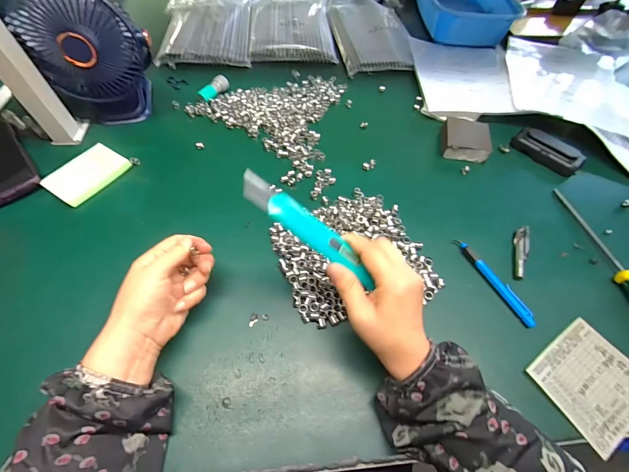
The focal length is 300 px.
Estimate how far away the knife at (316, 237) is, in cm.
25.4
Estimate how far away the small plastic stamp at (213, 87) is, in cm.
53.3
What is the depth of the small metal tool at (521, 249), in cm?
38.7
